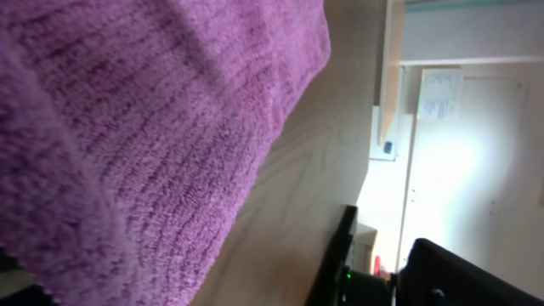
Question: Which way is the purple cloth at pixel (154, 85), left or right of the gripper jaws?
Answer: left

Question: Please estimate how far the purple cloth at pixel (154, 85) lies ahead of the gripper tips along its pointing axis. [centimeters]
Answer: ~2.9 centimeters

